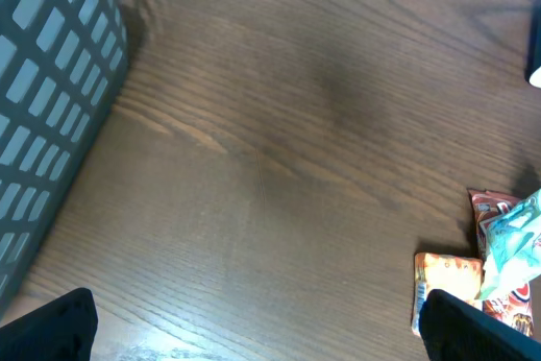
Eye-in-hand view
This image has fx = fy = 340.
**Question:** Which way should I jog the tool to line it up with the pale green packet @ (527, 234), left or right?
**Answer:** right

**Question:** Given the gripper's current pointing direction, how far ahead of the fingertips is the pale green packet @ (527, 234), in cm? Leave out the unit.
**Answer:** 17.6

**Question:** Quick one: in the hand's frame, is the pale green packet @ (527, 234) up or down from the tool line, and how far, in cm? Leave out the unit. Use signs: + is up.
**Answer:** -9.3

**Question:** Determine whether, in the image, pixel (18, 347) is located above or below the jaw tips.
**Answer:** below

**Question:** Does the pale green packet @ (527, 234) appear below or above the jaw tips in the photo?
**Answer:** above

